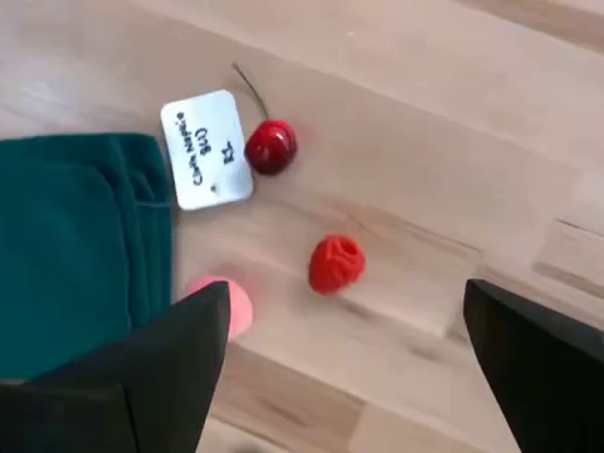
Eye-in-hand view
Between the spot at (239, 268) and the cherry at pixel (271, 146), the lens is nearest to the cherry at pixel (271, 146).
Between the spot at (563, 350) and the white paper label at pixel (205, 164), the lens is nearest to the spot at (563, 350).
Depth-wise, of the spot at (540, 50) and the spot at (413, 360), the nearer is the spot at (540, 50).
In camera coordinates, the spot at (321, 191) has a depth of 0.184 meters.
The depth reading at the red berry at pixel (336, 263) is 0.169 meters.
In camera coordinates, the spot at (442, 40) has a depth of 0.166 meters.
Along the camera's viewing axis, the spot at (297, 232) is 0.189 meters out.
